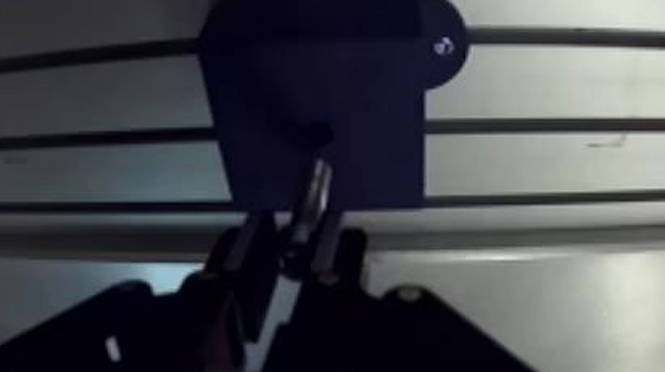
**Question:** Which object has the greater depth, the surface at <628, 76> or the surface at <266, 303>? Tell me briefly.
**Answer:** The farther one is the surface at <628, 76>.

**Question:** Please report how much more distance separates the camera from the surface at <556, 144> than from the surface at <490, 5>. Use metres. Tell me briefly.
**Answer:** About 0.047m further away.

**Question:** What's the camera's distance to the surface at <327, 55>? Use metres. Tell me briefly.
**Answer:** Its depth is about 0.196m.

**Question:** how far away is the surface at <31, 29> from the camera in this shot
Use metres. Tell me briefly.
**Answer:** That's 0.271m.

**Question:** How far does the camera sit from the surface at <516, 155>? Use metres. Tell me briefly.
**Answer:** Roughly 0.302m.

**Question:** Checking: how far is the surface at <327, 55> from the surface at <628, 76>? Use metres. Tell me briefly.
**Answer:** Approximately 0.158m.

